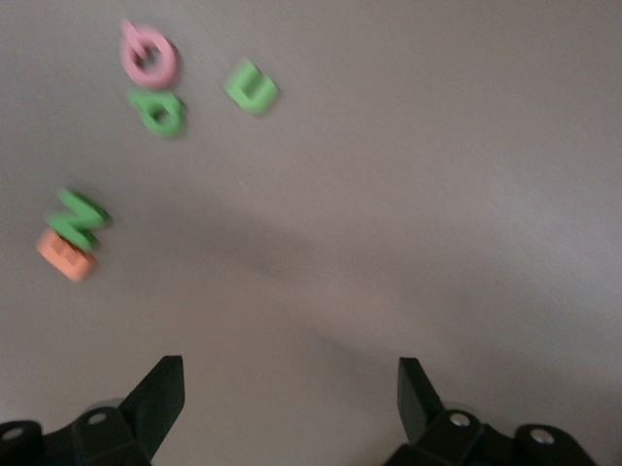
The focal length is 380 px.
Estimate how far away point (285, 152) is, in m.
0.241
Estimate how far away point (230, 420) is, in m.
0.284
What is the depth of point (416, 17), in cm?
21.9
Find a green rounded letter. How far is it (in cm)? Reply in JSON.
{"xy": [160, 111], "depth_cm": 23.9}
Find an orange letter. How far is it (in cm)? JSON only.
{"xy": [67, 254], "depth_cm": 26.0}
